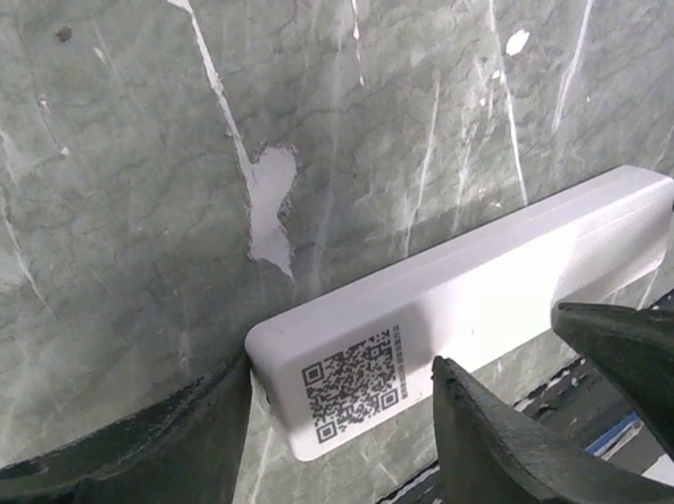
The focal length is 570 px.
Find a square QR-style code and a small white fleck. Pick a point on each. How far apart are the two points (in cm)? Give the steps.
Square QR-style code: at (354, 382), depth ≈ 14.6 cm
Small white fleck: at (518, 41), depth ≈ 15.7 cm
Offset in the image plane ≈ 10.3 cm
Depth offset = 15.7 − 14.6 = 1.1 cm
Total distance = √(offset in the image plane² + depth offset²) = √(10.3² + 1.1²) = 10.4 cm
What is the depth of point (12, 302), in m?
0.116
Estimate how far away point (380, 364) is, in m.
0.149
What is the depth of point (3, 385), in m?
0.122
